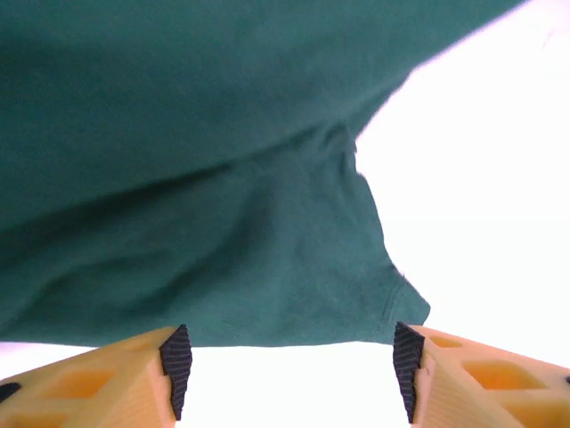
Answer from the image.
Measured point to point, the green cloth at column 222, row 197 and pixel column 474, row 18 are 17.0 cm apart.
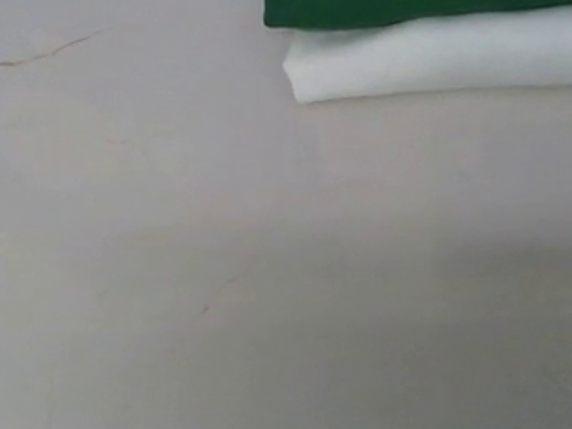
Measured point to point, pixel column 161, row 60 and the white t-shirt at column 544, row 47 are 15.3 cm apart.
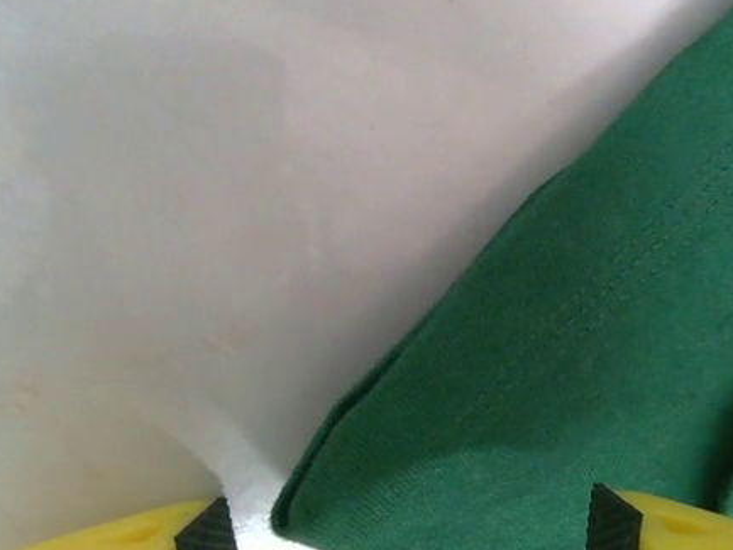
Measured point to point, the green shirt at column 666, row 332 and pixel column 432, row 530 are 4.8 cm apart.
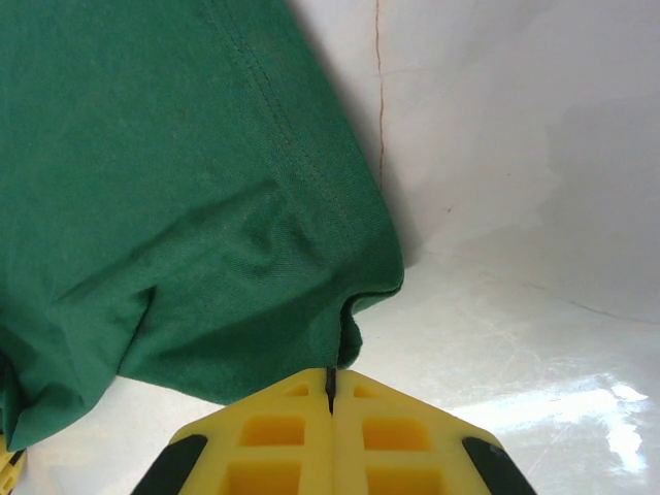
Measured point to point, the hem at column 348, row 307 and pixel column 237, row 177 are 6.7 cm apart.
